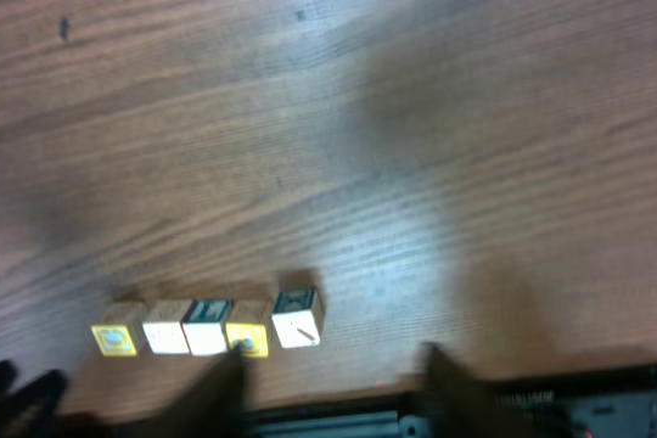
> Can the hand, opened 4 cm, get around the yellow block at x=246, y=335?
Yes.
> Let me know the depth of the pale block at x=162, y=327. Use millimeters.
The pale block at x=162, y=327 sits about 296 mm away.
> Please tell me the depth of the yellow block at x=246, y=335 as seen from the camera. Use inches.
I'd estimate 11 in.
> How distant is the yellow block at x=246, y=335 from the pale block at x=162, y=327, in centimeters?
Best guess: 6 cm.
